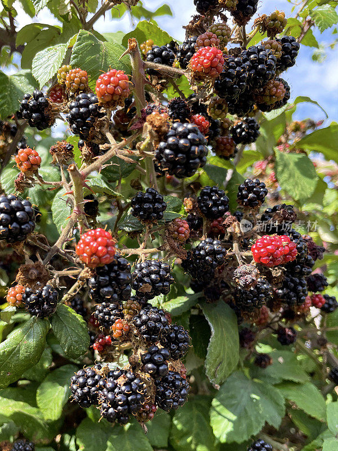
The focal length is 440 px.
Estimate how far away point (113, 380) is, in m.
0.184
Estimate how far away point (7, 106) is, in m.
0.250
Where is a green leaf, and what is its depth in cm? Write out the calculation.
Pixel: (221, 341)
Endpoints: (221, 301), (221, 383)
Span in the image = 383 - 301 = 82 px
Real span ≈ 4.3 cm
Distance from the camera = focal length · real span / span in the image = 440 · 4.3 / 82 = 23.1 cm
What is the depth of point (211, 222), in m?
0.238
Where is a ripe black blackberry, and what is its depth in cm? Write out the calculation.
Pixel: (182, 150)
Endpoints: (171, 175), (194, 124)
Span in the image = √((194 - 171)² + (175 - 124)²) = 56 px
Real span ≈ 2.0 cm
Distance from the camera = focal length · real span / span in the image = 440 · 2.0 / 56 = 15.7 cm
